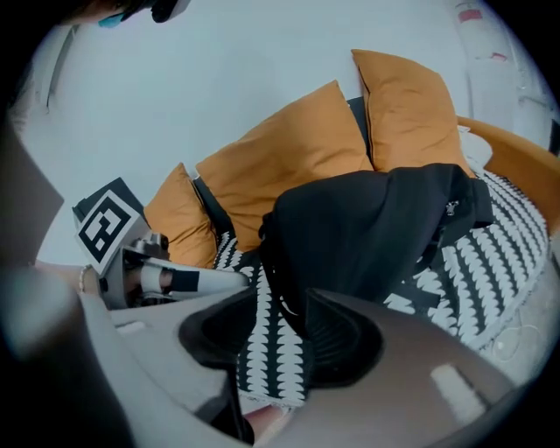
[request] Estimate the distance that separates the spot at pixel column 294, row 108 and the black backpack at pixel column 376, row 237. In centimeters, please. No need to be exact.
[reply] 35 centimeters
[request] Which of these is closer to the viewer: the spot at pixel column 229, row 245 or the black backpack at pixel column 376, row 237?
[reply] the black backpack at pixel column 376, row 237
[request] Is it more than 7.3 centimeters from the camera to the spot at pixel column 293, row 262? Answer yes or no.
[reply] yes
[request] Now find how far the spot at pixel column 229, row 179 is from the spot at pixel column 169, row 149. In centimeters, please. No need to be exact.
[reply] 44 centimeters
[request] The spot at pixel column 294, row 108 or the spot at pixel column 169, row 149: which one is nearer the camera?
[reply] the spot at pixel column 294, row 108
